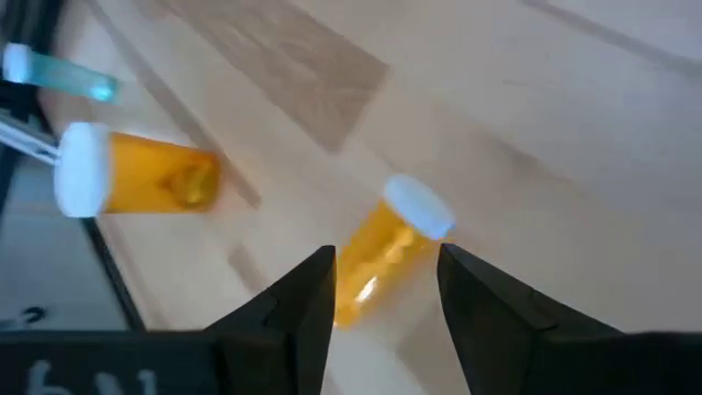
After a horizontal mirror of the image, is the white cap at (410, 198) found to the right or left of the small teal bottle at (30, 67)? left
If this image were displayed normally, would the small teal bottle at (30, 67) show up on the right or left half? left
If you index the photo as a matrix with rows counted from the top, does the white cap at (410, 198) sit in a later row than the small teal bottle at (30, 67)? yes
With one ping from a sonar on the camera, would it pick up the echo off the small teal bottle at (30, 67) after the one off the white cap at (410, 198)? yes
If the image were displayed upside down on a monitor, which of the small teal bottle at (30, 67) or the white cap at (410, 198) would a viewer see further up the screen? the white cap
